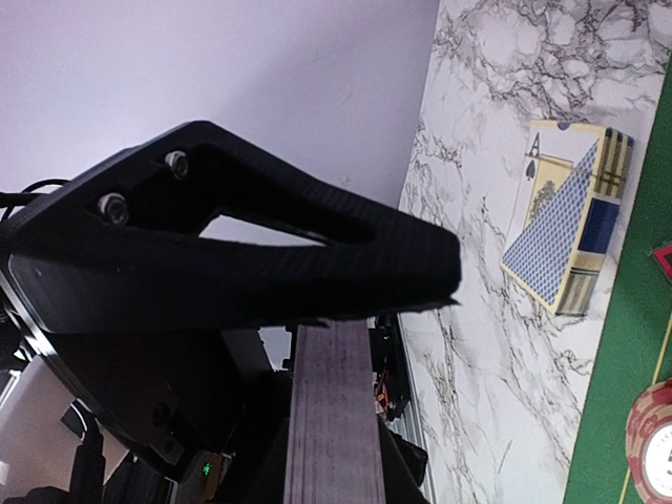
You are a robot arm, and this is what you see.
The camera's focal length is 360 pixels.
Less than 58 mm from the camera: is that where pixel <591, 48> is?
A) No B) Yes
A
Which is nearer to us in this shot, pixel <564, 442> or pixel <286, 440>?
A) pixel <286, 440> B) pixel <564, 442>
A
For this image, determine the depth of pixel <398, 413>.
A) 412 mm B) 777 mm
A
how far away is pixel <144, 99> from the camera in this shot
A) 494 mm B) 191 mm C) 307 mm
A
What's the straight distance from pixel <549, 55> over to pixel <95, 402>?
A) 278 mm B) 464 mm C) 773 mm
A
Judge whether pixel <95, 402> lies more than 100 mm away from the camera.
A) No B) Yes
A
